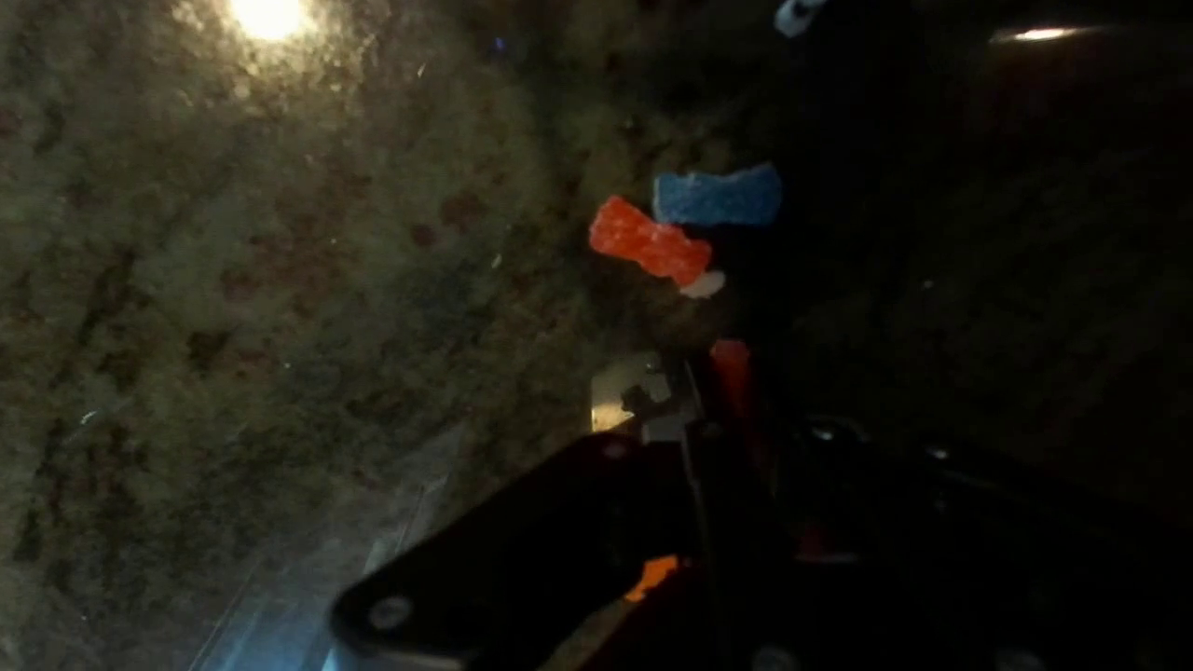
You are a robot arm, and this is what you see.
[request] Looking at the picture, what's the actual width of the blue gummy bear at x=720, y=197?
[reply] 1.2 centimeters
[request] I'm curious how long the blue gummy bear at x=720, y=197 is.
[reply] 3.0 centimeters
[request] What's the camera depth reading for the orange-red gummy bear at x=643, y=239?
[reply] 15.9 centimeters
